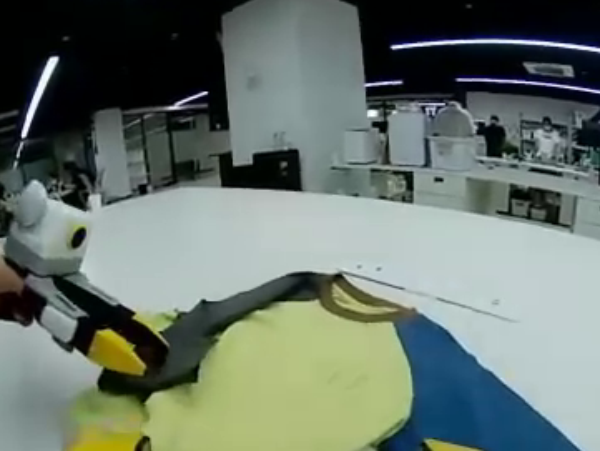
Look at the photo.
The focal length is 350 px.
Which of the spot at pixel (236, 150) or the spot at pixel (153, 298) is the shorter distance from the camera?
The spot at pixel (153, 298)
Work out how far the spot at pixel (418, 97) is from the spot at pixel (155, 431).
Roughly 6.54 m
Is the spot at pixel (155, 431) further away from the camera than the spot at pixel (7, 153)? Write 1 for yes and 0 for no.
0
distance from the spot at pixel (7, 153) to the spot at pixel (153, 298)?
Roughly 6.38 m
Estimate the camera's range to the spot at pixel (418, 97).
Roughly 5.82 m
